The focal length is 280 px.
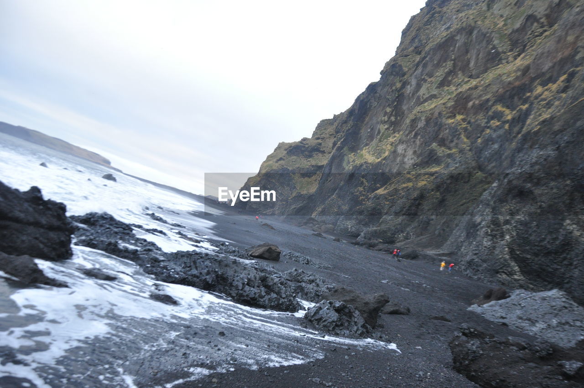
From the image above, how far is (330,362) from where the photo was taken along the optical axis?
5055 millimetres

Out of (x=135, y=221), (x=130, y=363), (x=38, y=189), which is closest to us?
(x=130, y=363)

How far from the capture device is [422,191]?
3419cm

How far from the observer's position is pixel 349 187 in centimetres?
5481

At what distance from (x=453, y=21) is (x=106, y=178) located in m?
65.9

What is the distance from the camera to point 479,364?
221 inches

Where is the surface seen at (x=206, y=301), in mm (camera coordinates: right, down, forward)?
(-2101, 2650, 6793)

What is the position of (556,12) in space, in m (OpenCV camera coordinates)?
(26.51, -18.20, 27.69)

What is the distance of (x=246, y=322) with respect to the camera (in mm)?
6152

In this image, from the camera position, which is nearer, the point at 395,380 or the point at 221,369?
the point at 221,369

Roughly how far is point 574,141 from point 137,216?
86.5 feet

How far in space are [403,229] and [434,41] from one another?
35281 mm

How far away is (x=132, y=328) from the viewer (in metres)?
4.60

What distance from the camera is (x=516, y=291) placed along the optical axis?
38.4ft

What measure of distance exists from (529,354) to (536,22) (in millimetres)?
39045

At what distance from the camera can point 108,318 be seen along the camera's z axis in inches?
185

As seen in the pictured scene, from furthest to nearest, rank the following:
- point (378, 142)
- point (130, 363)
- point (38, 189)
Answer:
point (378, 142) → point (38, 189) → point (130, 363)

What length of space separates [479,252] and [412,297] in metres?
10.9

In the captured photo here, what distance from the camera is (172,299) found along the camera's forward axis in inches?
246

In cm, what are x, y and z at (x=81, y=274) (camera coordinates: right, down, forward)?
(-459, 175, 604)

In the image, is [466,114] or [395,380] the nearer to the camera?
[395,380]

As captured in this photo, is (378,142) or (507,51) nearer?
(507,51)

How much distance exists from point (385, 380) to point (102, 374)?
13.9 ft
